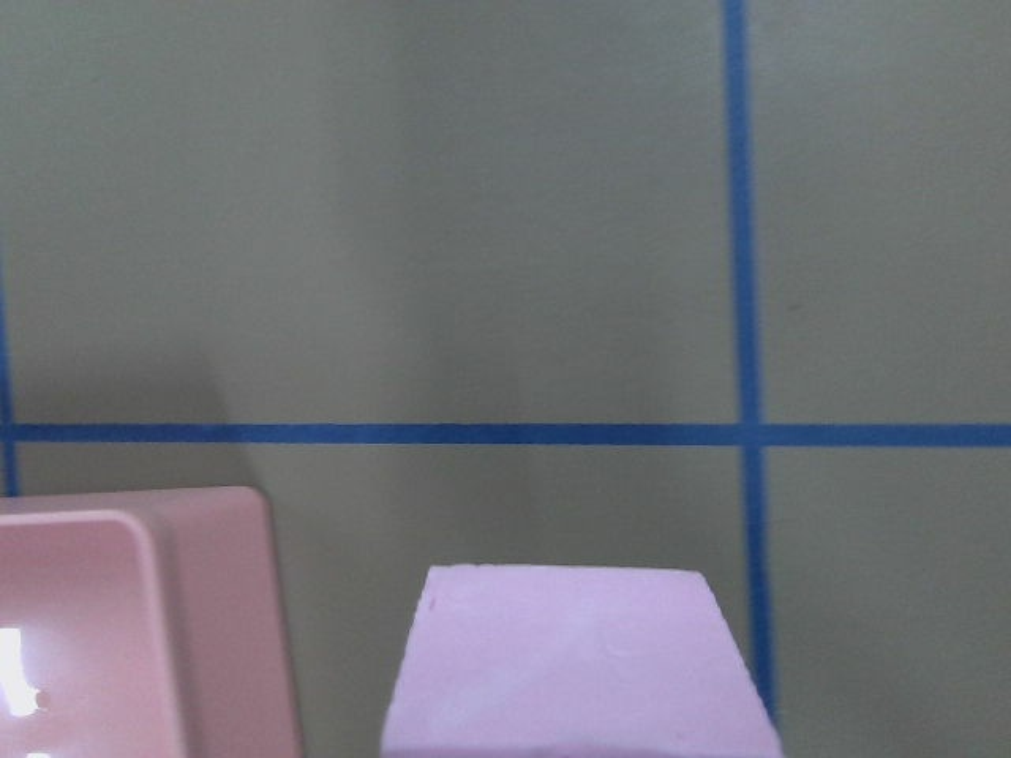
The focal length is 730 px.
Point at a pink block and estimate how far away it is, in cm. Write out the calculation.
Location: (545, 662)
Edges: (403, 661), (741, 661)
Apparent size = 741 - 403 = 338 px
Actual size ≈ 6.5 cm
Distance = focal length * actual size / apparent size = 730 * 6.5 / 338 = 14.0 cm
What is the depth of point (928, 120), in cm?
30.9
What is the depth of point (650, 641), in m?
0.146
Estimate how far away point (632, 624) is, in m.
0.151
